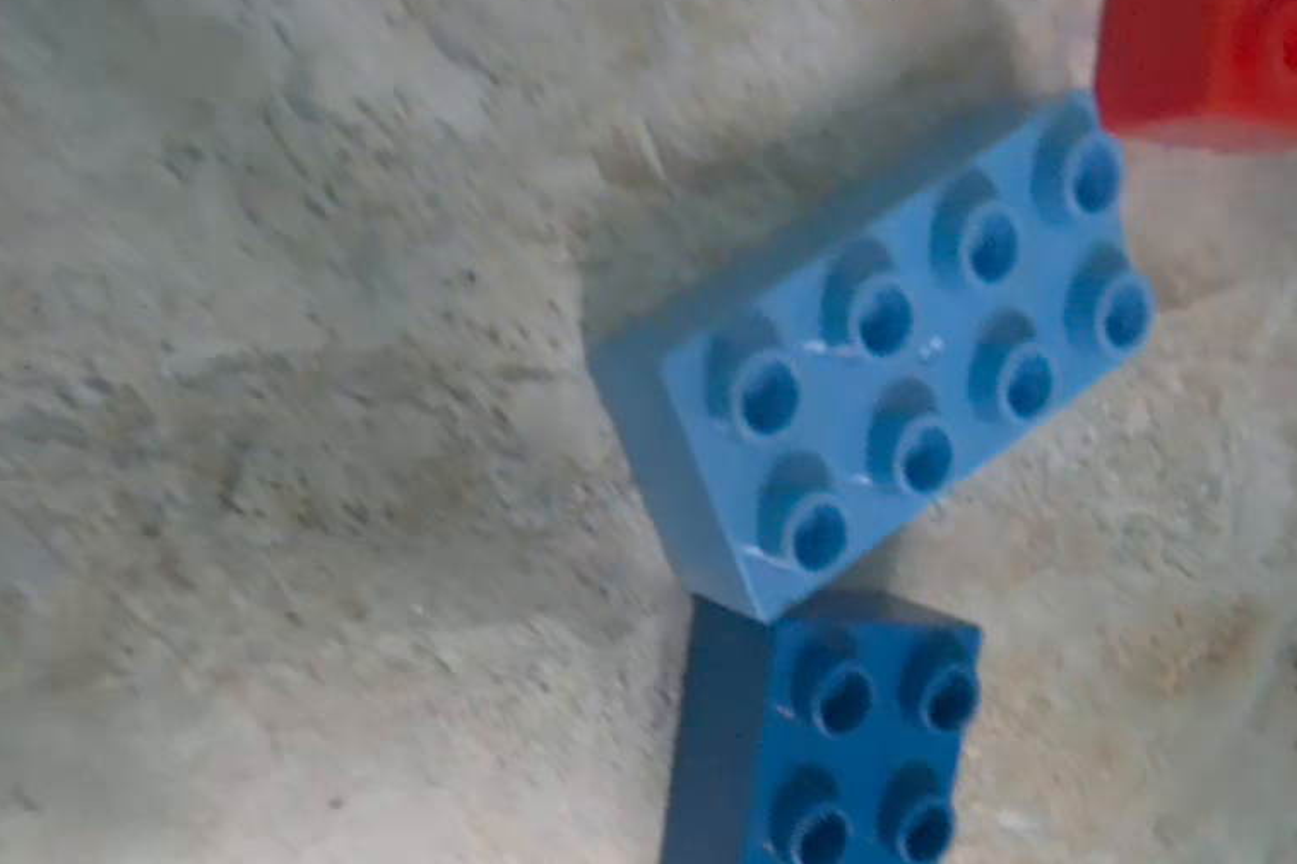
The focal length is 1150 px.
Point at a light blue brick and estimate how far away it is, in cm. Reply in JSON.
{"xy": [832, 380], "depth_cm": 12.7}
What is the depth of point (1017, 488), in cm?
16.8
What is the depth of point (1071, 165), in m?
0.130
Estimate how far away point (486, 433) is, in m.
0.132
